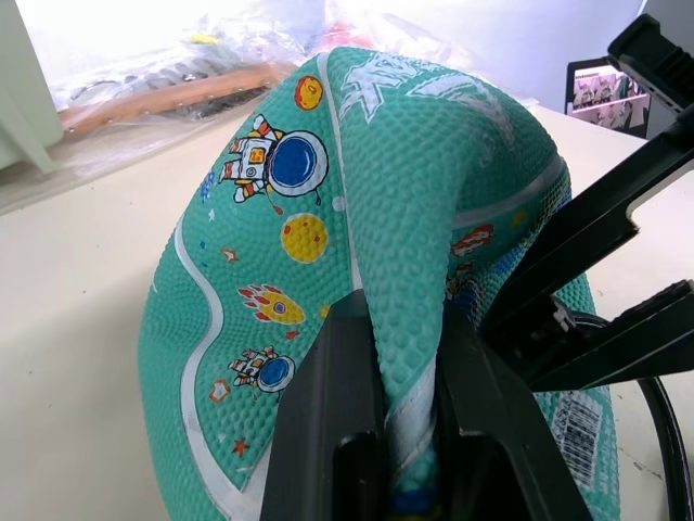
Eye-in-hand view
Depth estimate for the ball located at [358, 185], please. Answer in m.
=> 0.076 meters
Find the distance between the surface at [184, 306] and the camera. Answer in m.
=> 0.124 meters
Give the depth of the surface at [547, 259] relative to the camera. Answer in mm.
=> 114 millimeters
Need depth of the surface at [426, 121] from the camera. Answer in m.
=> 0.077 meters
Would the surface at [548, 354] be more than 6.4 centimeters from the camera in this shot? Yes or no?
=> yes
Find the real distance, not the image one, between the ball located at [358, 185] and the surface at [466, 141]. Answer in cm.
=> 2.2 centimeters
